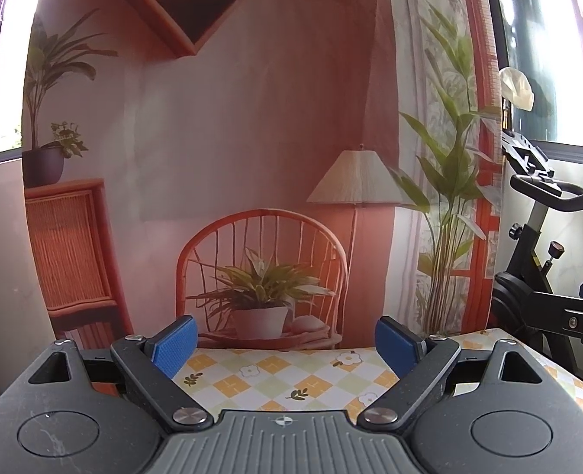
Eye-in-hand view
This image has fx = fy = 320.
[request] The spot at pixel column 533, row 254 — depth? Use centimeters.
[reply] 81.2 cm
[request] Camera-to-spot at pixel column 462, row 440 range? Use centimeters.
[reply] 4.7 cm
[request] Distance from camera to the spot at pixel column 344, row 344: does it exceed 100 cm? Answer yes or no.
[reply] no
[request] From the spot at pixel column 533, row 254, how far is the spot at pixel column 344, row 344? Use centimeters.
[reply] 66.5 cm
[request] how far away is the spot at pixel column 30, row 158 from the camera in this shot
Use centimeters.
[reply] 50.4 cm
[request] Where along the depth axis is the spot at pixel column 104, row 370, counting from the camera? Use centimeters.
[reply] 8.2 cm
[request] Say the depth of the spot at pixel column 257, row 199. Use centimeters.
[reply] 66.9 cm
